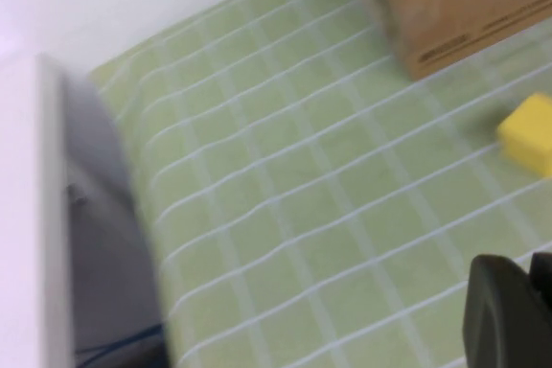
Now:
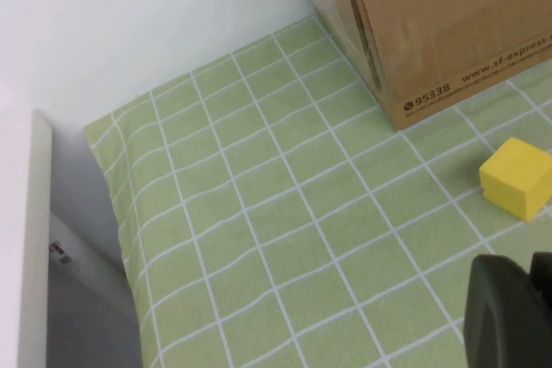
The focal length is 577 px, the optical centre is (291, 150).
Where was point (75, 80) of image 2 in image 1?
[79, 23]
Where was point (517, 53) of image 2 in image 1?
[542, 0]
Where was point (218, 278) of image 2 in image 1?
[234, 229]
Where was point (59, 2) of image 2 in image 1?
out of view
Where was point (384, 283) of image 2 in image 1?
[401, 237]
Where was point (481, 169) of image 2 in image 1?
[501, 126]
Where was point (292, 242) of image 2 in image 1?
[308, 195]
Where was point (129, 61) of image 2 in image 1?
[135, 3]
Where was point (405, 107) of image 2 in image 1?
[421, 58]
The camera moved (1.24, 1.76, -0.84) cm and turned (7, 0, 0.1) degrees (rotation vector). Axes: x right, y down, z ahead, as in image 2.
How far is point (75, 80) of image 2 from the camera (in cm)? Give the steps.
Same point in image 1: (79, 23)
Lens distortion: small
With the camera's turn undone = (79, 23) rotated by (-7, 0, -0.1) degrees = (83, 96)
Shift in y = 96 − 80 = 16 px
Pixels from centre = 96 − 150 = -54 px
Depth = (focal length × move down − pixels from centre × move ahead) / shift = (577 × 1.76 − (-54) × (-0.84)) / 16 = (1015.52 − 45.36) / 16 = 970.16 / 16 = 60.6 cm
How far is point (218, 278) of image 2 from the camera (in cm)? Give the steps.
Same point in image 1: (234, 229)
Lens distortion: small
With the camera's turn undone = (234, 229) rotated by (-7, 0, -0.1) degrees = (233, 303)
Shift in y = 303 − 278 = 25 px
Pixels from centre = 303 − 150 = 153 px
Depth = (focal length × move down − pixels from centre × move ahead) / shift = (577 × 1.76 − 153 × (-0.84)) / 25 = (1015.52 − (-128.52)) / 25 = 1144.04 / 25 = 45.8 cm
